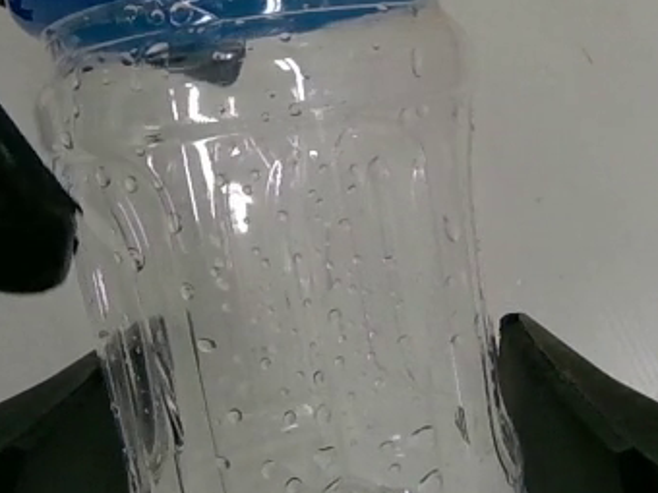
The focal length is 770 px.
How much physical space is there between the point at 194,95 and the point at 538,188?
29.5 centimetres

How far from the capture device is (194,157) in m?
0.096

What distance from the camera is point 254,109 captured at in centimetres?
9.4

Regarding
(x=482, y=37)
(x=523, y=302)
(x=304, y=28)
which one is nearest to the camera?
(x=304, y=28)

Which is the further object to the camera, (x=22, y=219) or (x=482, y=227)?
(x=482, y=227)

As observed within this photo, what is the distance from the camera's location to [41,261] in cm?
9.3

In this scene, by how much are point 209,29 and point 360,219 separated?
32 mm

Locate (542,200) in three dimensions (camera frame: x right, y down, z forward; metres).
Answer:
(0.102, -0.022, 0.362)

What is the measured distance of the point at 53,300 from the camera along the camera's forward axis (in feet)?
1.247

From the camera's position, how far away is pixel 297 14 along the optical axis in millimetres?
87

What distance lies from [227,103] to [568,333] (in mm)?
285

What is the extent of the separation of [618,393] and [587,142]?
11.43 inches

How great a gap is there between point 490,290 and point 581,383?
0.833ft

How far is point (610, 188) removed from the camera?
360 millimetres

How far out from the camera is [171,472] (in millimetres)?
109

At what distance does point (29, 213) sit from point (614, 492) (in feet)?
0.236

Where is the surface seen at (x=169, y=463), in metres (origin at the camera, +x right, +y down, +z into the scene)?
(-0.022, 0.030, 0.109)

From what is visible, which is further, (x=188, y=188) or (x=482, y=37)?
(x=482, y=37)

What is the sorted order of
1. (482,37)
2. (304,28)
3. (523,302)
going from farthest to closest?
1. (482,37)
2. (523,302)
3. (304,28)

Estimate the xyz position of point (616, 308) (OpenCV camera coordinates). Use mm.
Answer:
(132, 28, 345)

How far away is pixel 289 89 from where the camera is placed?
9.3cm

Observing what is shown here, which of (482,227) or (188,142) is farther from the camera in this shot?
(482,227)

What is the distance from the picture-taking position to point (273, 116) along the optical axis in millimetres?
95
